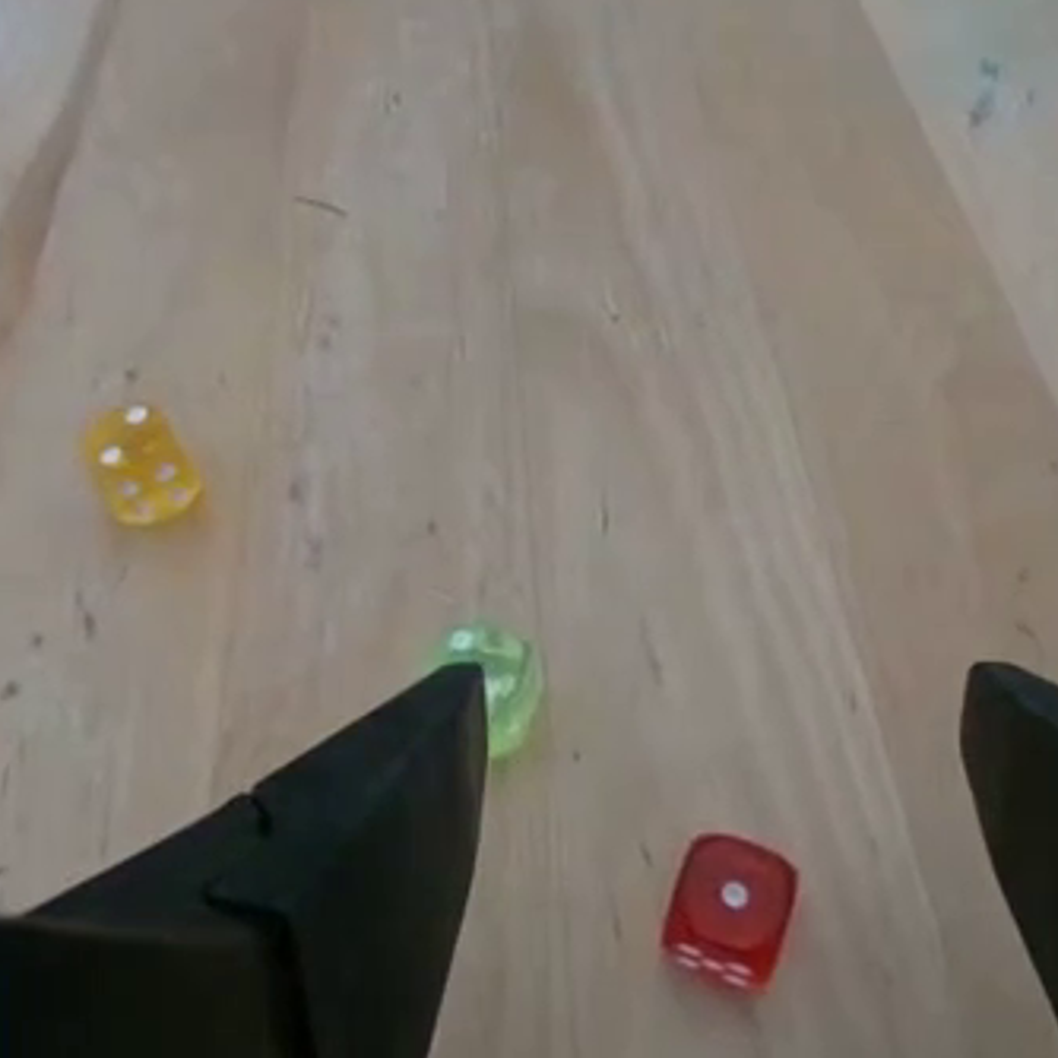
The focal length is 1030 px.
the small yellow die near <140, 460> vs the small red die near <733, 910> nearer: small red die
